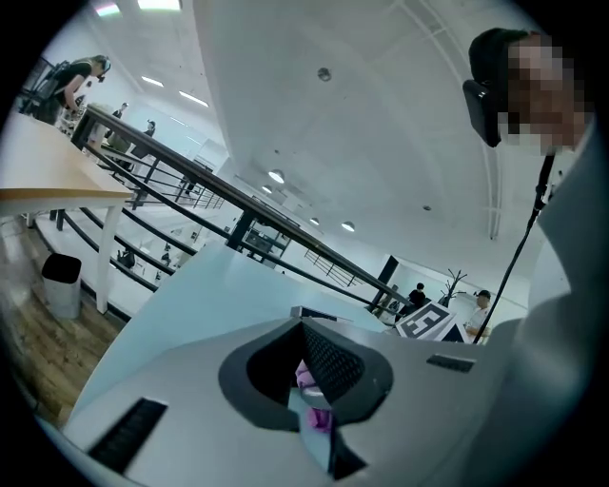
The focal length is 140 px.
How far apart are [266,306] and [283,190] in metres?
6.103

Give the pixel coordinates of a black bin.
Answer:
(63, 282)

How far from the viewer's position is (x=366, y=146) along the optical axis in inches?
96.51

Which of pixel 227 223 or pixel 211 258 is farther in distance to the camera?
pixel 227 223

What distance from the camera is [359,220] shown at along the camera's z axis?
4831mm

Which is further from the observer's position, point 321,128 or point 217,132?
point 217,132

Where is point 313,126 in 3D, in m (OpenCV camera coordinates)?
(0.217, -2.566, 2.598)

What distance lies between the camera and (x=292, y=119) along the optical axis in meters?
2.595

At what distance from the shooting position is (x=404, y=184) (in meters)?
2.653

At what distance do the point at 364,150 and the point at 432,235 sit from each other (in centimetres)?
295.1

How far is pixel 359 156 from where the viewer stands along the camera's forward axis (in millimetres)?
2775

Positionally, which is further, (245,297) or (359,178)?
(359,178)

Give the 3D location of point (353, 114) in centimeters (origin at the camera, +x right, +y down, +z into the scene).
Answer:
(90.1, -234.2, 199.4)

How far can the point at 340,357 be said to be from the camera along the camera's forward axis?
0.199ft

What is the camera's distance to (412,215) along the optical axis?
3.178 meters

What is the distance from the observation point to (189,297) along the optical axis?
0.227m

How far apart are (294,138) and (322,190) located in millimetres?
1921

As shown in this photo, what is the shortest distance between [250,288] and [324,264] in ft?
21.347
